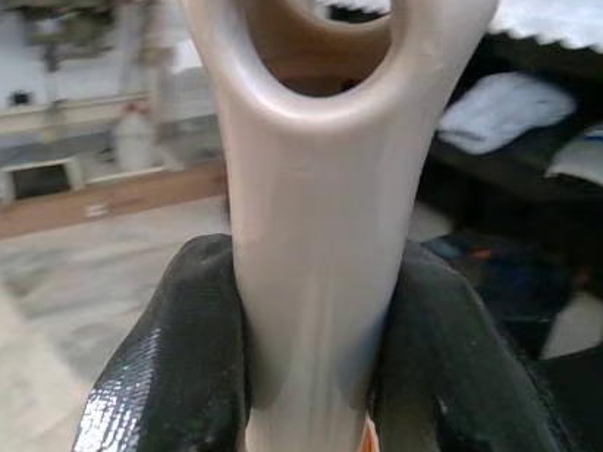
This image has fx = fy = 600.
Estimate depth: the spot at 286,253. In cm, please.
6.9 cm.
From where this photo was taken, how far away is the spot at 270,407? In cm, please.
8.7 cm.
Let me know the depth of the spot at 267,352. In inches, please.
3.2 in.
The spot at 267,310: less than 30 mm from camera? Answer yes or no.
No.
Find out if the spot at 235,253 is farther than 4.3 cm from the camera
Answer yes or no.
Yes.
